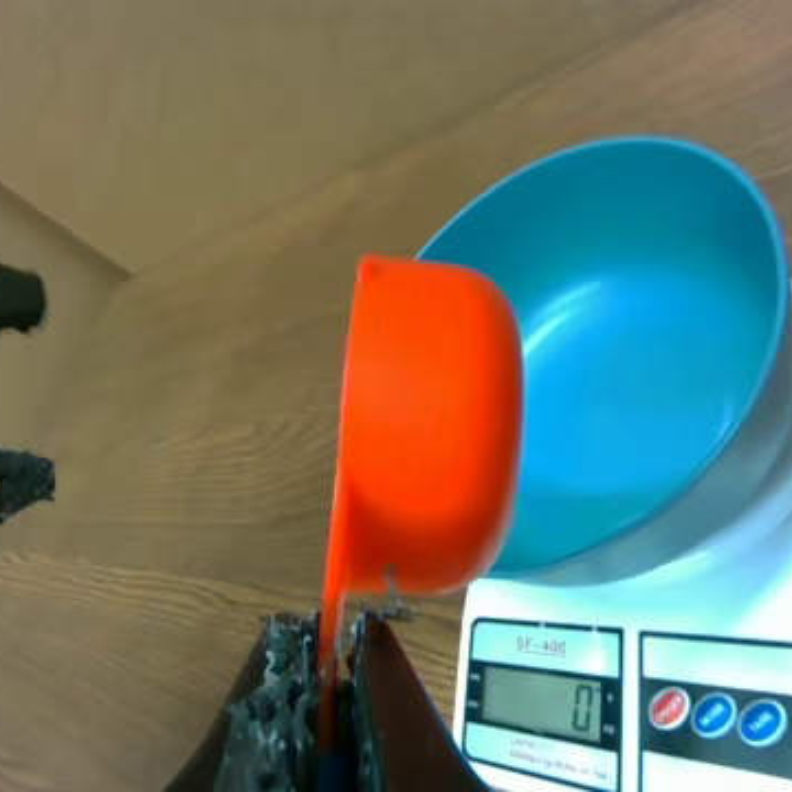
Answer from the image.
> Let me know the depth of the orange scoop.
3.6 in
> How wide is the display where the fingers would close on it?
0.9 in
